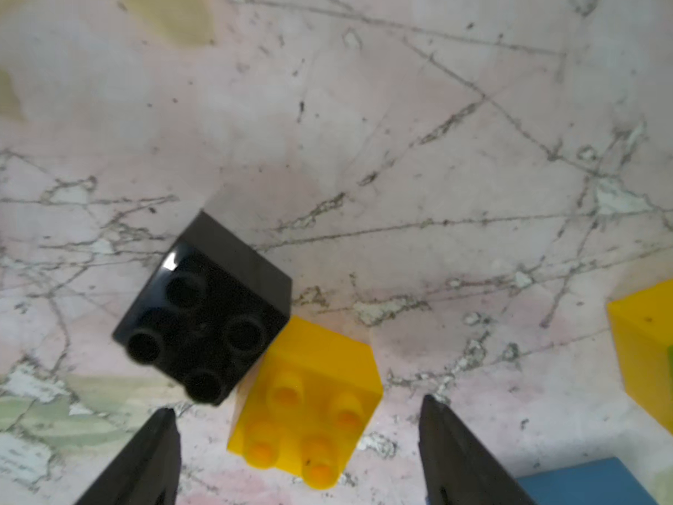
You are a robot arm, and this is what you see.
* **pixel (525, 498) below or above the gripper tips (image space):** below
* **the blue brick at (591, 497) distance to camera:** 0.11 meters
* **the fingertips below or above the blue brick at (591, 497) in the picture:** above
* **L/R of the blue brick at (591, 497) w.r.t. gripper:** right
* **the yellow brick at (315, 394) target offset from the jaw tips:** 0.00 meters right, 0.01 meters up and 0.00 meters forward
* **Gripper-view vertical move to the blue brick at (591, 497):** down
